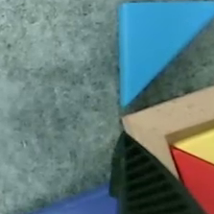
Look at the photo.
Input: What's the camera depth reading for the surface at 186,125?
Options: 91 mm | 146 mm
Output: 146 mm
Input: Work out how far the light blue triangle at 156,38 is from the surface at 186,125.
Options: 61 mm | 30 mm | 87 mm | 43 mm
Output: 30 mm
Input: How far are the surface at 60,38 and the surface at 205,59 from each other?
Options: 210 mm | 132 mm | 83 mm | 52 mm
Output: 52 mm
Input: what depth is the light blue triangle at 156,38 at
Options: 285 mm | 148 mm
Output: 148 mm
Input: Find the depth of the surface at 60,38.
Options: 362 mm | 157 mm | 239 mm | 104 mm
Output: 157 mm
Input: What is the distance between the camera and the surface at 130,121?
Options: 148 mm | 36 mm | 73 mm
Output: 148 mm
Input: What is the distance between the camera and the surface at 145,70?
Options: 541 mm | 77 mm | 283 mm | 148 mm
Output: 148 mm
